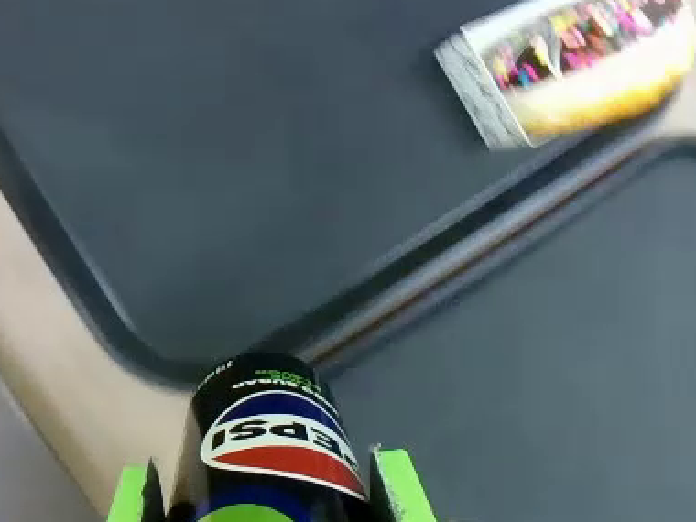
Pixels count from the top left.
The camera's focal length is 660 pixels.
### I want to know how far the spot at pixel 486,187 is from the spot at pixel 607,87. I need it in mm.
The distance is about 103 millimetres.

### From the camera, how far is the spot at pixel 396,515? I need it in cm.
Approximately 11.7 centimetres.

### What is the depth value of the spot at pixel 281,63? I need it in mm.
Roughly 299 millimetres from the viewpoint.

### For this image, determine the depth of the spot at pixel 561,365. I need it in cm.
Depth: 33.4 centimetres.

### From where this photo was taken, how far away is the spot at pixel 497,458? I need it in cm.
33.7 centimetres or so.

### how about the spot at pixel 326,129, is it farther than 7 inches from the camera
yes

